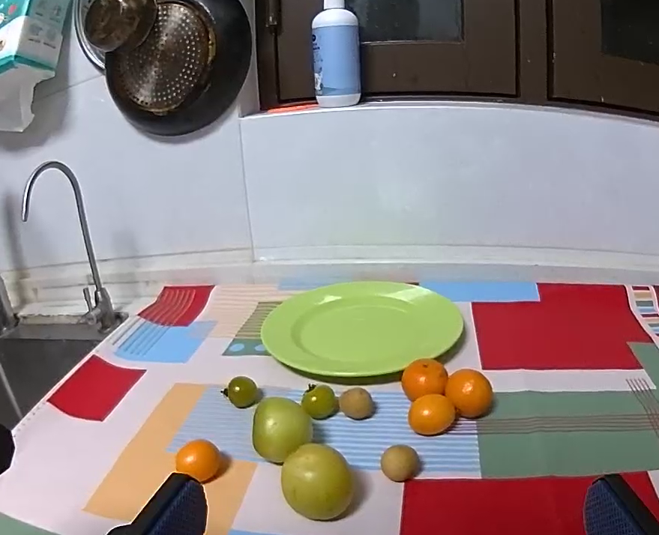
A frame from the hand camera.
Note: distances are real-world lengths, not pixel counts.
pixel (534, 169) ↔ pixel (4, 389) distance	30.4 inches
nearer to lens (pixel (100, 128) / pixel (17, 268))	Pixel (100, 128)
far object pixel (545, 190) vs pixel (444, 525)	Pixel (545, 190)
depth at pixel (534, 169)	21.2 inches
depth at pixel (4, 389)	20.4 inches
